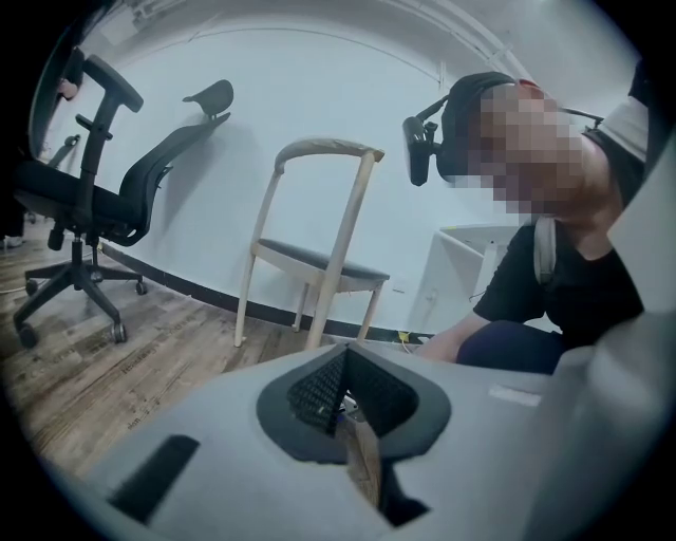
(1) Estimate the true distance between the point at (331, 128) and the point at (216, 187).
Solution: about 0.691m
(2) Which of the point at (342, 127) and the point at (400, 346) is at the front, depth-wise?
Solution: the point at (342, 127)
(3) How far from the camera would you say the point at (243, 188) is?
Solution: about 0.678m
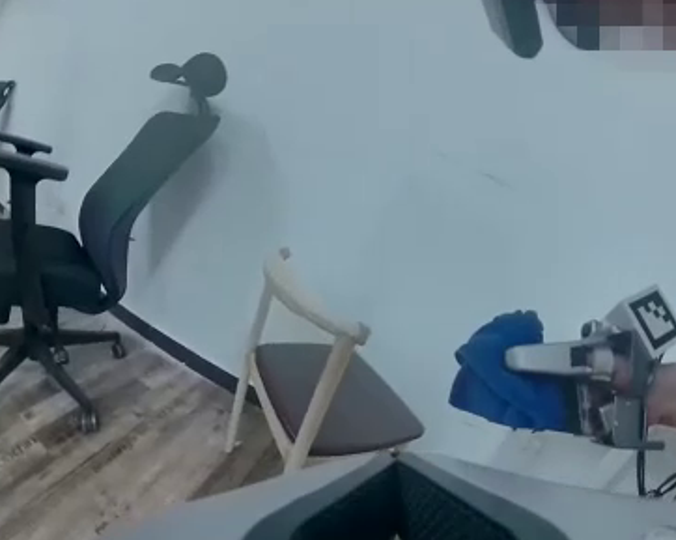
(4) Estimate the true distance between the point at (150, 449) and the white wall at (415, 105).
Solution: about 1.298m
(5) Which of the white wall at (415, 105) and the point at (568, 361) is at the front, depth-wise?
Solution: the point at (568, 361)
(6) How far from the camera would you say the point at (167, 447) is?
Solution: about 0.717m
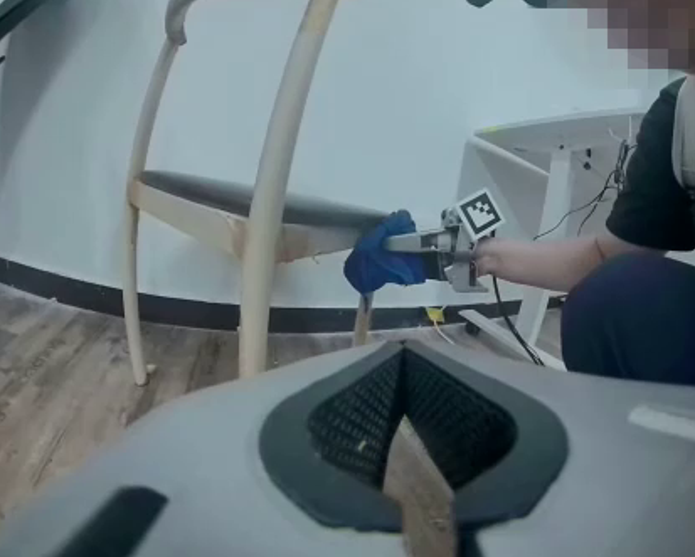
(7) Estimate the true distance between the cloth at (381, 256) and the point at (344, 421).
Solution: about 0.343m
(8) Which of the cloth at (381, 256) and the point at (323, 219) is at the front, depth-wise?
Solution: the point at (323, 219)
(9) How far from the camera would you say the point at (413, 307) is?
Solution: about 0.929m
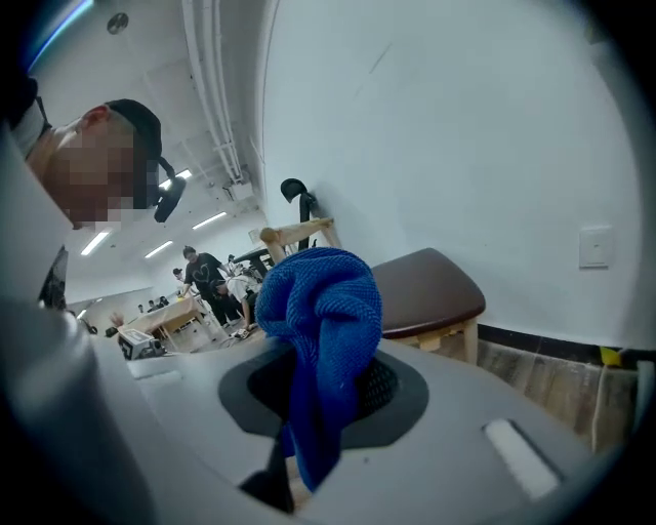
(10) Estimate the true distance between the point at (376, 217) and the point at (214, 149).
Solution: about 2.803m
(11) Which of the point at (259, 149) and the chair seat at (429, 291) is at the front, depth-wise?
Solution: the chair seat at (429, 291)
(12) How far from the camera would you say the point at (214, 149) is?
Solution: about 1.838m
